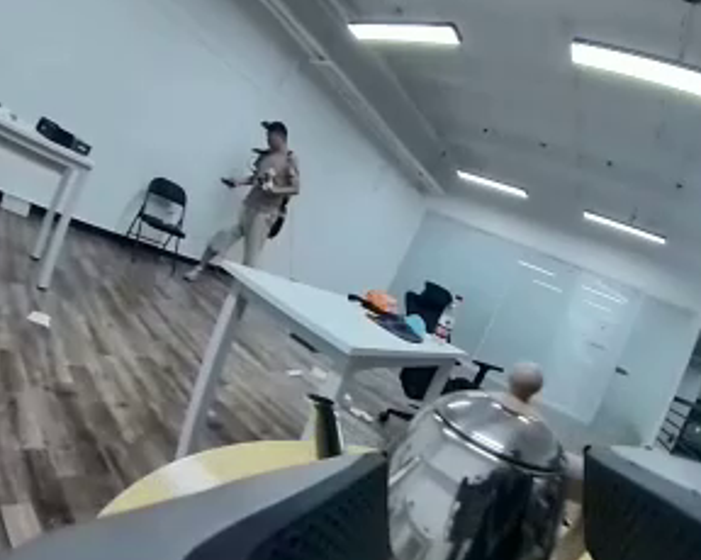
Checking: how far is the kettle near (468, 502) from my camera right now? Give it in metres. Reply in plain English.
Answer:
The depth is 0.18 m.
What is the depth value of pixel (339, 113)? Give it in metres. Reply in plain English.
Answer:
Somewhere near 4.98 m.
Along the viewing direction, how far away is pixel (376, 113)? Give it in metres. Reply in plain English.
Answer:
I'd estimate 4.79 m.
